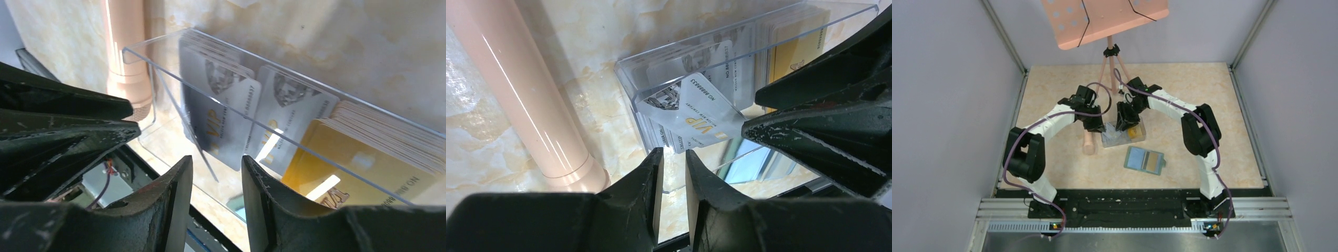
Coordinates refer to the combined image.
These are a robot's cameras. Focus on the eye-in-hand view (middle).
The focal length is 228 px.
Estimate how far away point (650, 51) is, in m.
0.178
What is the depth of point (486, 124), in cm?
16.0
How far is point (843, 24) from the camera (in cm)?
25.2
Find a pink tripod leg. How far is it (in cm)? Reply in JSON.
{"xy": [525, 89], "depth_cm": 12.9}
